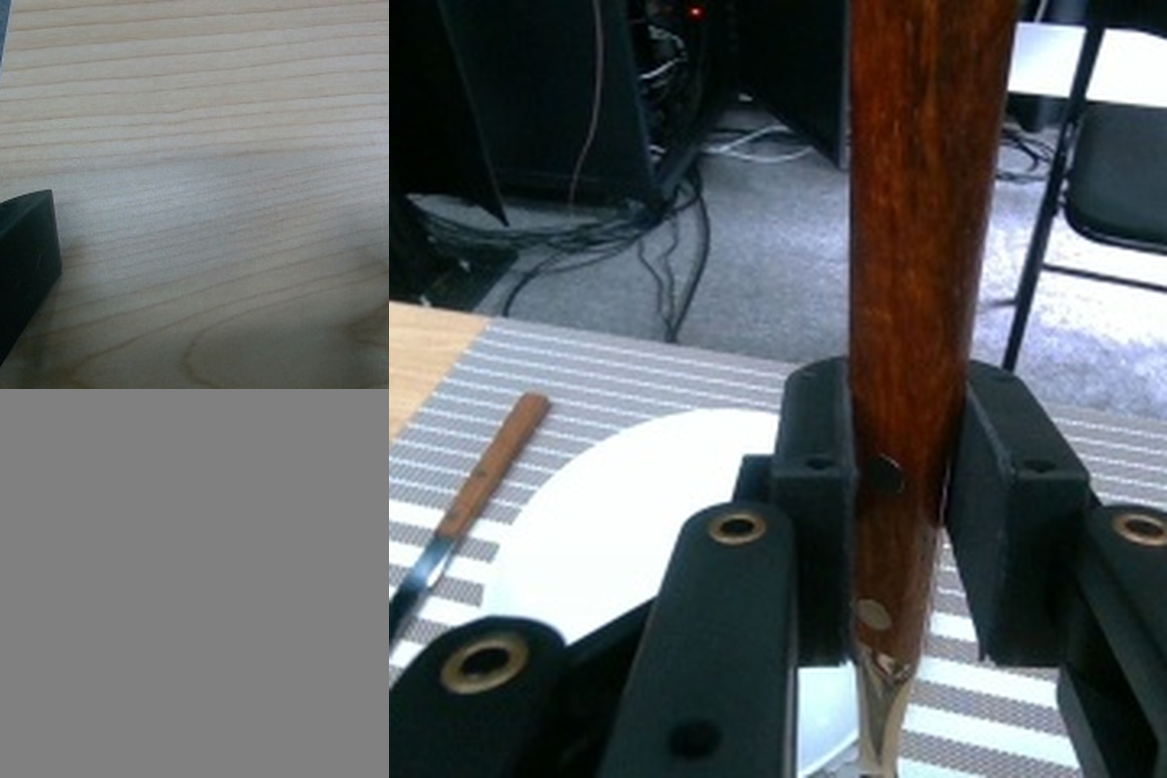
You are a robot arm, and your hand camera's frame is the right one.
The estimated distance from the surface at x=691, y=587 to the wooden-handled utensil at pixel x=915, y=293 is 1.6 inches.
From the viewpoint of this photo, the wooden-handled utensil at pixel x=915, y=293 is 3.1 inches away.
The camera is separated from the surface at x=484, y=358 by 18.5 inches.
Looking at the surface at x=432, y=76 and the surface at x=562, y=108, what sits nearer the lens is the surface at x=432, y=76.
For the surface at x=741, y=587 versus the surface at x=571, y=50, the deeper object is the surface at x=571, y=50.
